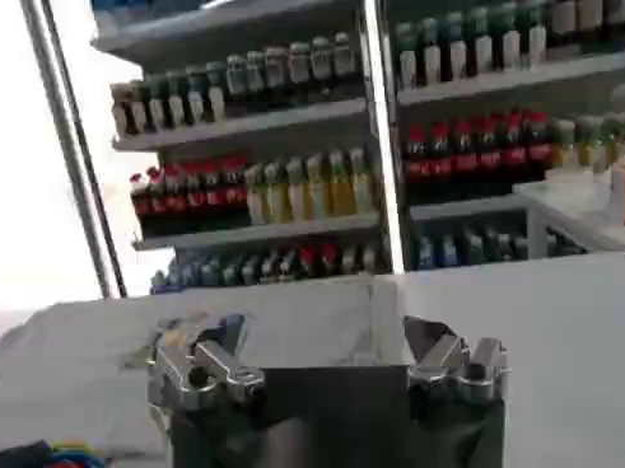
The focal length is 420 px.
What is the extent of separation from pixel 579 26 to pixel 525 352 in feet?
3.946

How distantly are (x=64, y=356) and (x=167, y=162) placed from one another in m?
1.172

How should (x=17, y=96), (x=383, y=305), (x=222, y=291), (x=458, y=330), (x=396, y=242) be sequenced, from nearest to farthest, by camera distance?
1. (x=458, y=330)
2. (x=383, y=305)
3. (x=222, y=291)
4. (x=396, y=242)
5. (x=17, y=96)

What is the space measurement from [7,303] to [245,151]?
6.461 ft

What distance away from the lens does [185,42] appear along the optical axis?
145.5 cm

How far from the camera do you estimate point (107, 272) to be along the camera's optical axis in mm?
2347

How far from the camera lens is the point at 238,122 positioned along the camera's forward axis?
134.8 centimetres

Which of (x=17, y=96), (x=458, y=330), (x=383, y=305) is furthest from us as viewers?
(x=17, y=96)

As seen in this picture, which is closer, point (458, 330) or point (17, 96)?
point (458, 330)

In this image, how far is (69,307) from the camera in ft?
2.113

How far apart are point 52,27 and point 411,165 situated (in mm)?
1187

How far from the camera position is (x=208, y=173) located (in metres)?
1.435

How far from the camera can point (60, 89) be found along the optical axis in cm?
211.1

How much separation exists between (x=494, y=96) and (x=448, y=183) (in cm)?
43.1

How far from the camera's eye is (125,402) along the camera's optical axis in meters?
0.389

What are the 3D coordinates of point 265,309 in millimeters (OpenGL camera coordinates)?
(-61, -98, -547)

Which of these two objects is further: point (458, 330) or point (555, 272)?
point (555, 272)

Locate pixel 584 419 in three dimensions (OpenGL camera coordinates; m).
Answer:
(0.198, -0.135, -0.301)

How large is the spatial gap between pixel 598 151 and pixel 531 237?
0.360 m

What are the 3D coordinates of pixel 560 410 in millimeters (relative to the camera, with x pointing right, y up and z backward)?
(187, -133, -312)

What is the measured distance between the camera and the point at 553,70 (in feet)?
3.955

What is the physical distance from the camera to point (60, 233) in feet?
7.751
